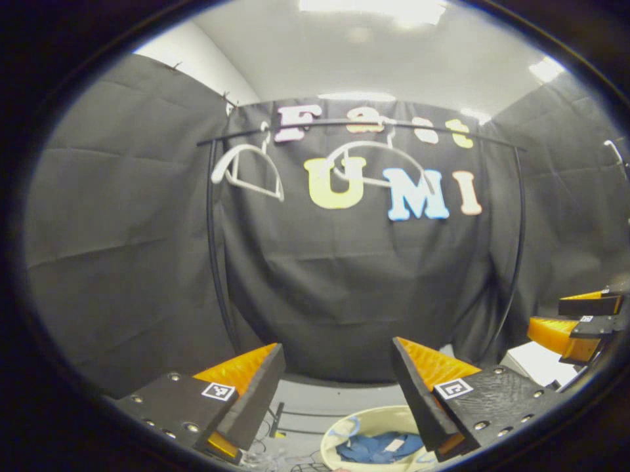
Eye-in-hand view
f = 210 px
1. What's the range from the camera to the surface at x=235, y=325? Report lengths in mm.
934 mm
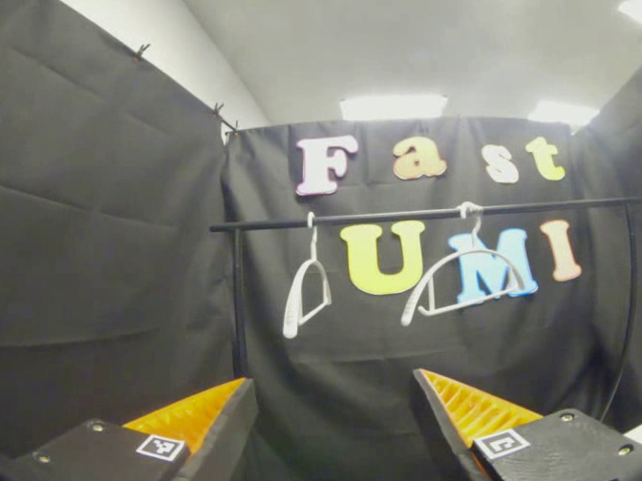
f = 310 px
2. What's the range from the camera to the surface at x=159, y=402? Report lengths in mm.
790 mm
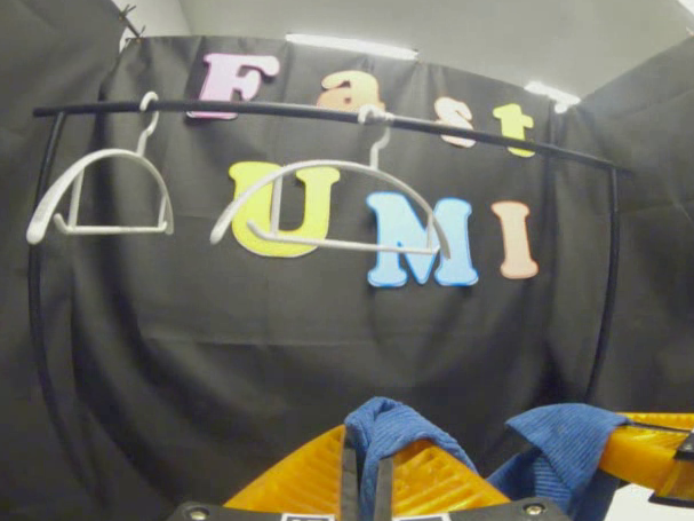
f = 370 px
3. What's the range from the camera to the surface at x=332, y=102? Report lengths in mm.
1143 mm
